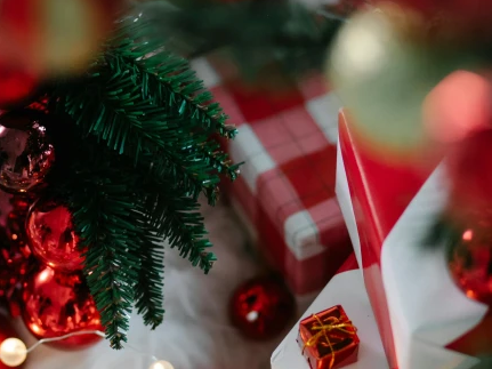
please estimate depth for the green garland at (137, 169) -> The depth is 633 mm.
